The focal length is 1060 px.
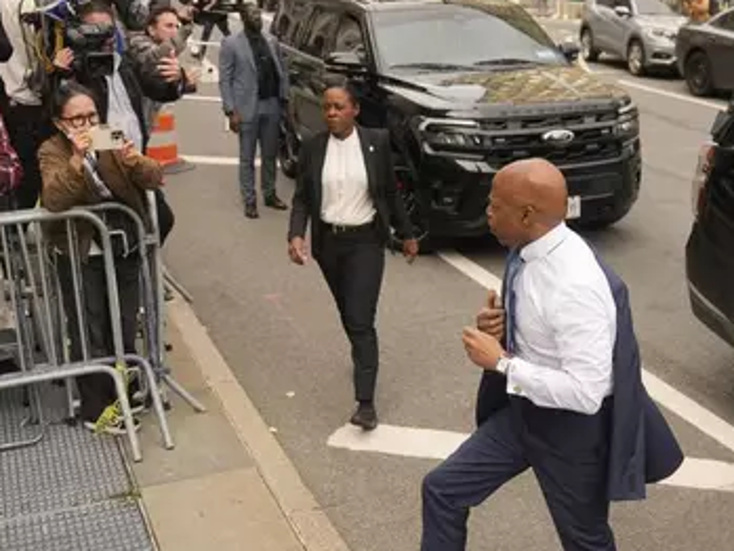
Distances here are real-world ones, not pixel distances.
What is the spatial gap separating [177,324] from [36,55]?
1.99m

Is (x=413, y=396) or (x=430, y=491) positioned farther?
(x=413, y=396)

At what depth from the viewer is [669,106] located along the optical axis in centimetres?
1661

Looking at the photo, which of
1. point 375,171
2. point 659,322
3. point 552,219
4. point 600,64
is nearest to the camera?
point 552,219

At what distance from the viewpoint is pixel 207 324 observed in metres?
7.50

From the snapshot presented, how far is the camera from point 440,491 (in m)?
3.54

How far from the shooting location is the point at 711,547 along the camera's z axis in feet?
14.6

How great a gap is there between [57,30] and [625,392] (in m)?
3.95

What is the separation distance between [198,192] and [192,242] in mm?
2077

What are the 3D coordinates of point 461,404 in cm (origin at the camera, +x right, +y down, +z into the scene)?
(54, 73, 600)

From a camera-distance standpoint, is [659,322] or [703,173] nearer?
[703,173]

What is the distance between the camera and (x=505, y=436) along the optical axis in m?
3.51

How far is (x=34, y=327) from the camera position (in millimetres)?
5751

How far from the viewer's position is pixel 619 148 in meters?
8.68

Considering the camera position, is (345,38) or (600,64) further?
(600,64)

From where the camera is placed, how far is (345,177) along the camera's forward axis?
5604 mm

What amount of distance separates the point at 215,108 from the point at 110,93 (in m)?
11.7

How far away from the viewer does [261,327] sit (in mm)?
7431

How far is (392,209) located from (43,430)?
2136mm

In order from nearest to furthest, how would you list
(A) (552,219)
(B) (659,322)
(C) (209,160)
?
(A) (552,219), (B) (659,322), (C) (209,160)

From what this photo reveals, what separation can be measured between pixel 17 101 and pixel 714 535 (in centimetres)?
472

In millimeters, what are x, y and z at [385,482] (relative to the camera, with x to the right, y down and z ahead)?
(93, 1001, 5128)

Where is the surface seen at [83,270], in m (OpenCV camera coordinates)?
(-1.42, -0.03, 5.39)
